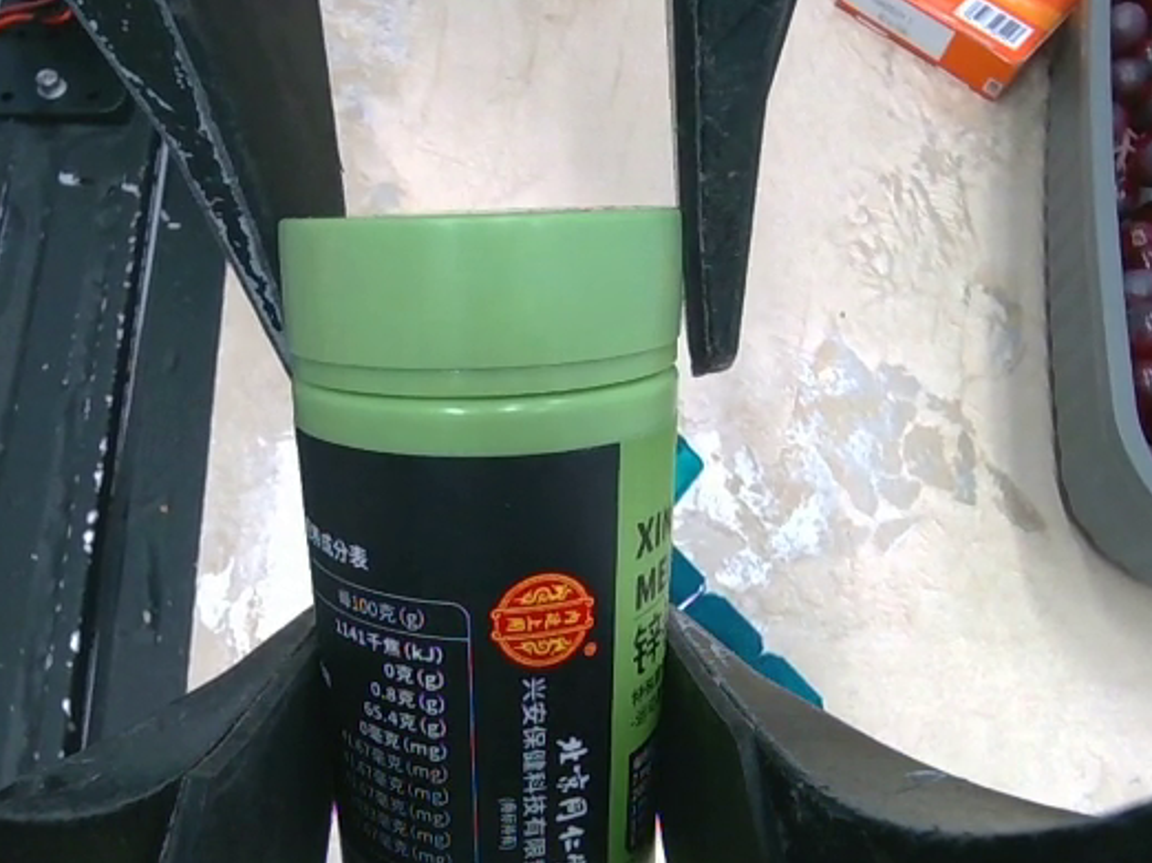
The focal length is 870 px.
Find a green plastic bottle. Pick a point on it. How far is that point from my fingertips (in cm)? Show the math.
Where the fingertips would meet: at (497, 623), depth: about 14.9 cm
Green plastic bottle: at (484, 385), depth: about 9.1 cm
Ahead = object depth - fingertip depth = 9.1 - 14.9 = -5.8 cm
Right of the fingertips: about -0.1 cm
Down from the fingertips: about -3.2 cm
Straight-line distance = sqrt(ahead^2 + right^2 + down^2) = sqrt((-5.8)^2 + (-0.1)^2 + (-3.2)^2) = 6.6 cm
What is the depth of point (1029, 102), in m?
0.431
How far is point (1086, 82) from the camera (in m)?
0.355
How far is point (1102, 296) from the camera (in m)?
0.313
